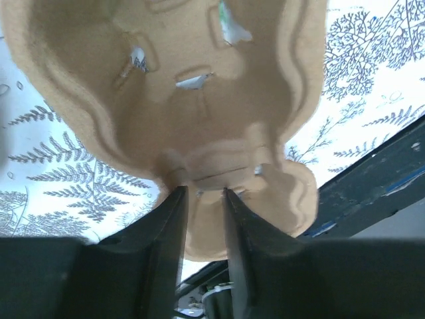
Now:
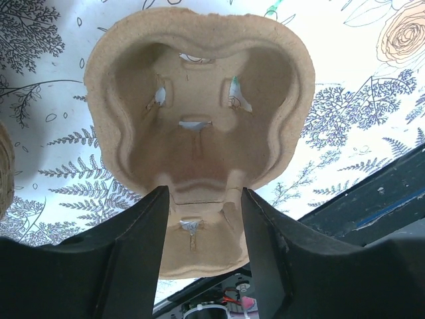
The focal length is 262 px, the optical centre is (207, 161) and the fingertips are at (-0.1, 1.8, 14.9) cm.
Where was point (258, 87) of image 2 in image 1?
[249, 0]
